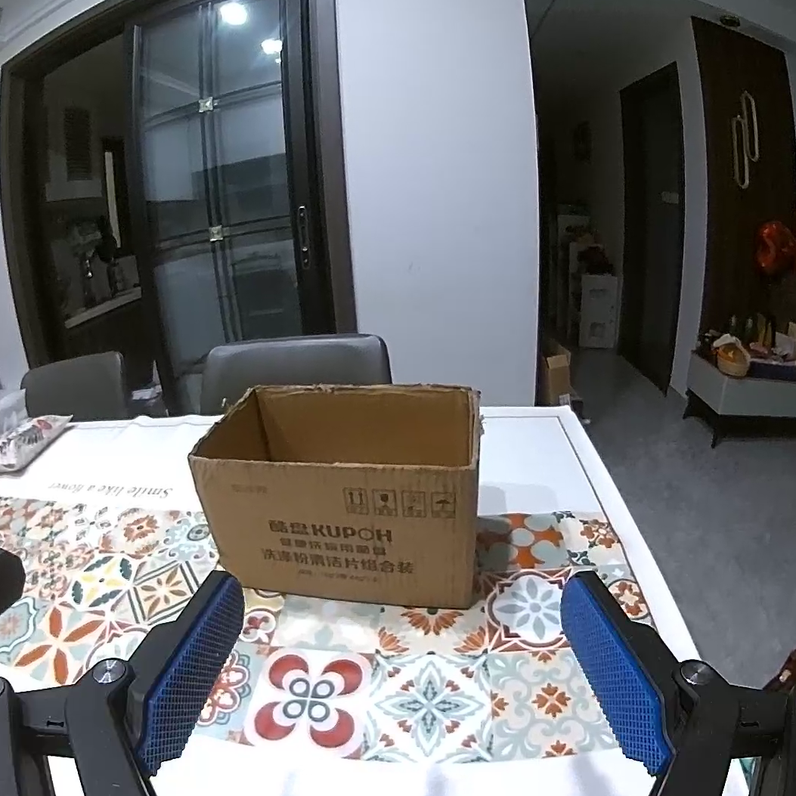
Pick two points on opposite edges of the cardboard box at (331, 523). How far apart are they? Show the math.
Actual span ≈ 20.4 cm
Edge pixels: (329, 598), (336, 386)
Apparent span = sqrt((336 - 329)^2 + (598 - 386)^2) = 212 px
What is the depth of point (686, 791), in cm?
4.7
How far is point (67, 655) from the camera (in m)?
0.33
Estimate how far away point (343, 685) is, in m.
0.33
